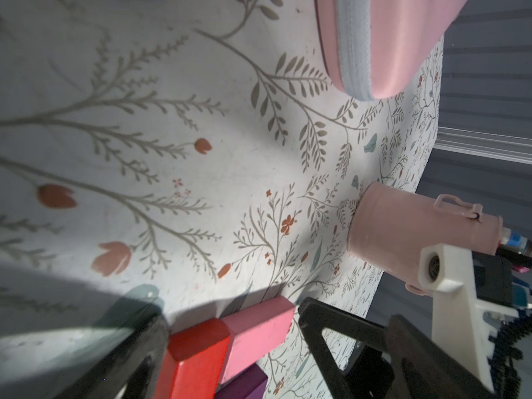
The remaining forward travel before the fingers are even with the pink rectangular block at (259, 326) is 2.2 cm.
To center on the red rectangular block at (197, 346), the arm must translate left.
From the end effector fingertips to the purple block at (246, 387) it is 9.3 cm.
